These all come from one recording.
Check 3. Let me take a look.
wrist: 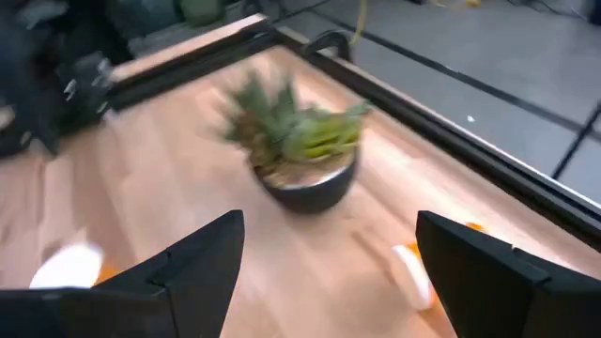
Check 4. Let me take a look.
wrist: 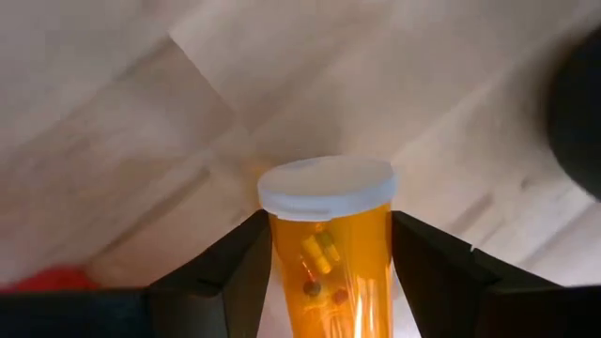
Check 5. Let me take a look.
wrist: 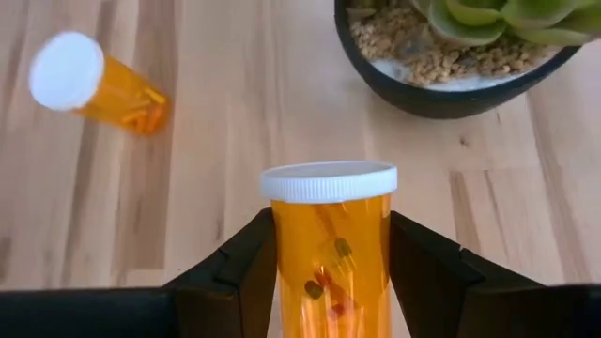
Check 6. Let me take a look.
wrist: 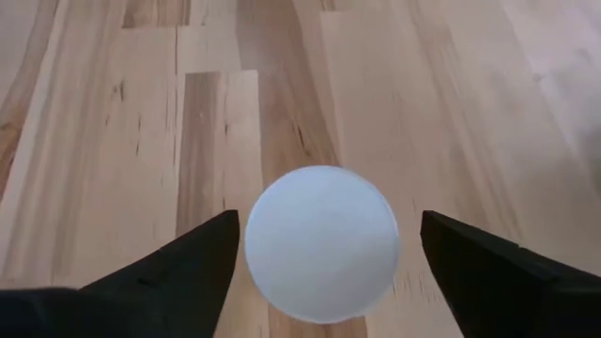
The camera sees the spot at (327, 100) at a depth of 7 inches.
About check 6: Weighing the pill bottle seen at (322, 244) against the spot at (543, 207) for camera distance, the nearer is the pill bottle seen at (322, 244).
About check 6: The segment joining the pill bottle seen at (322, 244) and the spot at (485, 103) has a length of 6 inches.
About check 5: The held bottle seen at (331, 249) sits 3 inches from the camera.
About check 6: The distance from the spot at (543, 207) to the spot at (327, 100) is 5 inches.
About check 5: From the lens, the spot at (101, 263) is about 8 inches away.
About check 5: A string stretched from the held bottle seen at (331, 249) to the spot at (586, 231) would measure 5 inches.
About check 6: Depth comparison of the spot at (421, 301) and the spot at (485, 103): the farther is the spot at (485, 103).
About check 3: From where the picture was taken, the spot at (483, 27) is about 87 inches away.
